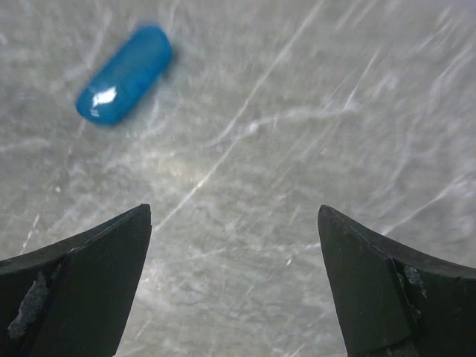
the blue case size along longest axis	154 millimetres
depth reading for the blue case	383 millimetres
